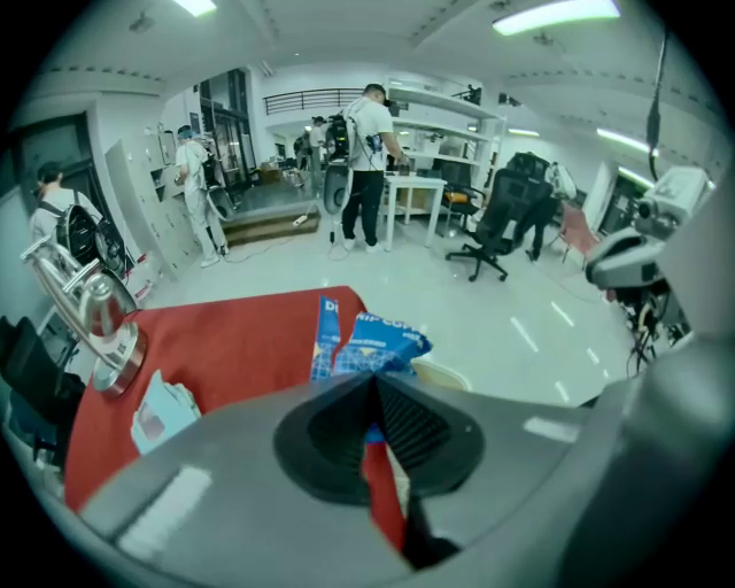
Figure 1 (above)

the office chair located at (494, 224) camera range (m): 1.197
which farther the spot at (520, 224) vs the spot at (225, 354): spot at (520, 224)
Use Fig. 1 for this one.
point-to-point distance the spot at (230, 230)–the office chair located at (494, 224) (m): 3.364
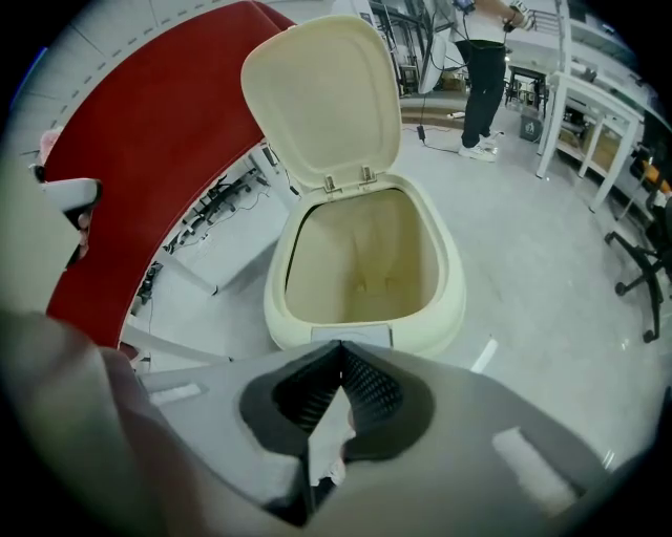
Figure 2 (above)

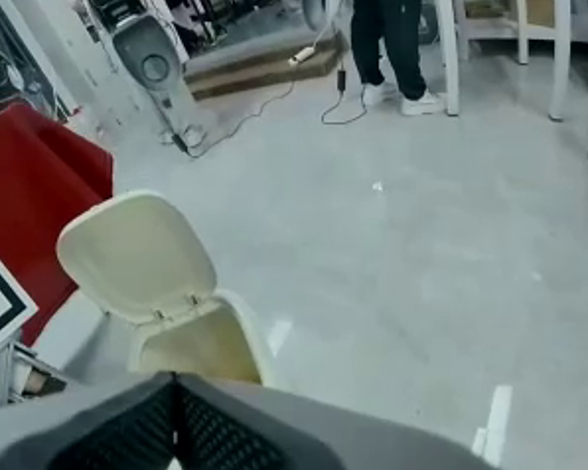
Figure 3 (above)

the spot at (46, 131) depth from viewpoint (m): 0.301
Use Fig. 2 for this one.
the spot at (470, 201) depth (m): 0.657
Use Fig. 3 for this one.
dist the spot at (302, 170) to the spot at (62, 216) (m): 1.168
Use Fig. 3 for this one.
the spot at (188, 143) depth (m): 1.962
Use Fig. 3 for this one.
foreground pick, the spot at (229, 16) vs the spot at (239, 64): spot at (239, 64)
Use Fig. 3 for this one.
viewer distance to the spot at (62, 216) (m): 0.324
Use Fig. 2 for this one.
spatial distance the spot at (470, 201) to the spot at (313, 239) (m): 0.861
